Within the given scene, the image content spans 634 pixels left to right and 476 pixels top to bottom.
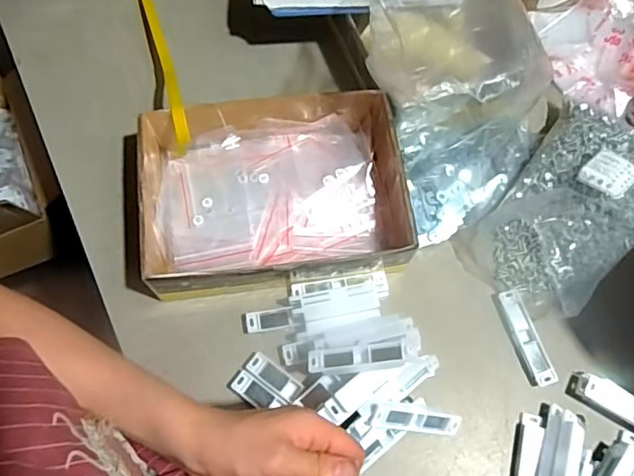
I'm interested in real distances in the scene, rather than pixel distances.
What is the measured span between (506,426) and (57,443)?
1.294ft

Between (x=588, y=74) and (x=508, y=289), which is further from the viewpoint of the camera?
(x=588, y=74)

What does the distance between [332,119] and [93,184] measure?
26.6 centimetres

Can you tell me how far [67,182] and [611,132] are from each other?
0.565m

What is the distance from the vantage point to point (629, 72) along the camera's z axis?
2.027ft

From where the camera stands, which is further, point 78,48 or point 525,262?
point 78,48

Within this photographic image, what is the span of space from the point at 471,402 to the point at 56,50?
59.3cm

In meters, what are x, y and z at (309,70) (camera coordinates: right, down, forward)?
(-0.009, -0.201, 0.660)

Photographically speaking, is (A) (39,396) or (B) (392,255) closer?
(A) (39,396)

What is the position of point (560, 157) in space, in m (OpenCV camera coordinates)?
(0.243, -0.080, 0.548)

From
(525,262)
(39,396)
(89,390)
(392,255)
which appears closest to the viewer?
(39,396)

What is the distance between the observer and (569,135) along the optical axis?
56.1 centimetres

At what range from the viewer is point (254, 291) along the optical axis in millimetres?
550

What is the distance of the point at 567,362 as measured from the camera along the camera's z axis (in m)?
0.531

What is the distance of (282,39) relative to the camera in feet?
2.157

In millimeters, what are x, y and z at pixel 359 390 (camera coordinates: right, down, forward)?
(37, 132, 478)

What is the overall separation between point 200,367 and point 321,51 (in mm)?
396

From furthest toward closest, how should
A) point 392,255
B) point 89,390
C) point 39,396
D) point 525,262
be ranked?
point 525,262, point 392,255, point 89,390, point 39,396

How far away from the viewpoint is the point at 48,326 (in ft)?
1.313

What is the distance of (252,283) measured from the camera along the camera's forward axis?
544 millimetres

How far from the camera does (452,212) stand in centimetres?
56.8

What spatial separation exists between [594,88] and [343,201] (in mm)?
329

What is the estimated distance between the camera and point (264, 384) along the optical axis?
0.511 m
